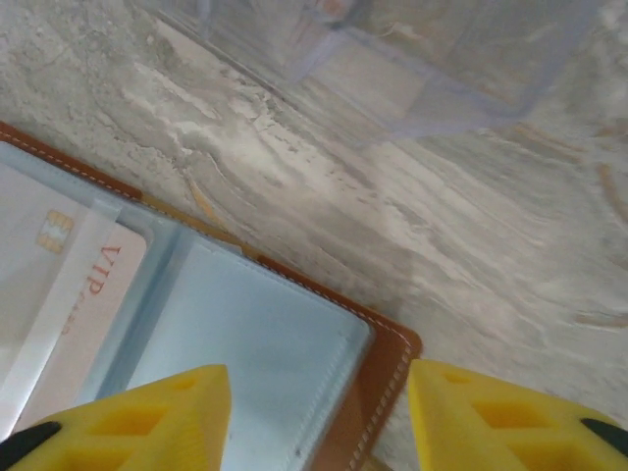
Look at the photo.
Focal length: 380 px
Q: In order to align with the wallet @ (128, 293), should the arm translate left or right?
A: Left.
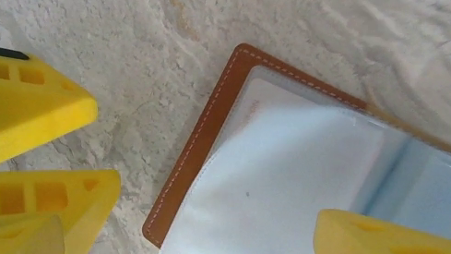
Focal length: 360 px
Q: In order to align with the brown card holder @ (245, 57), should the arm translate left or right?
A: Right.
